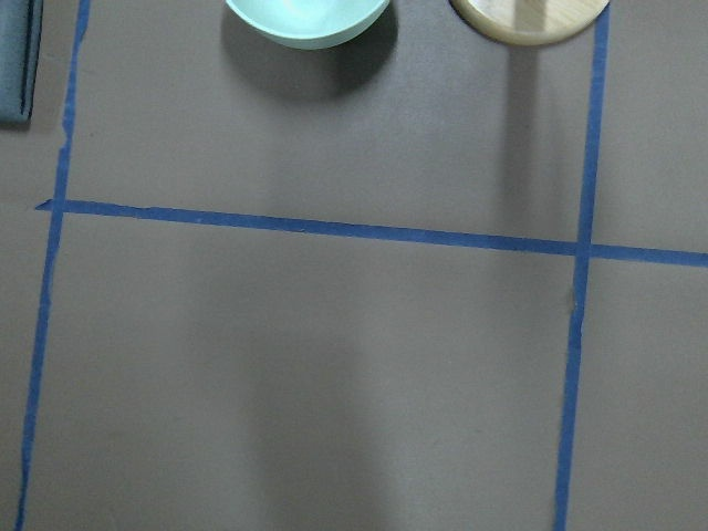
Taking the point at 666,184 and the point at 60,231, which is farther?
the point at 60,231

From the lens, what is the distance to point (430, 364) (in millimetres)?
378

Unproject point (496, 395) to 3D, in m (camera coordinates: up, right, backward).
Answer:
(-0.096, 0.103, -0.375)

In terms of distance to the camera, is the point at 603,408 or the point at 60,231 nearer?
the point at 603,408

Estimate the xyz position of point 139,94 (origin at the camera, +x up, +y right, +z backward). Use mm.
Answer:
(132, -168, -398)

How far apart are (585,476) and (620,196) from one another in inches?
8.06

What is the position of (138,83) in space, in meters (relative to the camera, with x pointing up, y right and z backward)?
(0.141, -0.169, -0.398)

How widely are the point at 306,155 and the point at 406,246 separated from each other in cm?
10.2

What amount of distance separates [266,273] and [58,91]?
0.220 metres

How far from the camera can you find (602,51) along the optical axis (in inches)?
14.90

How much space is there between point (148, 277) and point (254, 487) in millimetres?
178

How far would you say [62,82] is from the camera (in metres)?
0.402

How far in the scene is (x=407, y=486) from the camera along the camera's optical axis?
14.80 inches

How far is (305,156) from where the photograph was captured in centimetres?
38.9

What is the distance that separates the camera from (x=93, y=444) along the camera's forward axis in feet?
1.280

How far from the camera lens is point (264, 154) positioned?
0.391 meters

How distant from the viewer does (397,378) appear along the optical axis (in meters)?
0.379

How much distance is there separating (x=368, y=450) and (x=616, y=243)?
0.237 meters

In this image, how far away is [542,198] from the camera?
14.85 inches

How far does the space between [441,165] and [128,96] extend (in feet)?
0.815
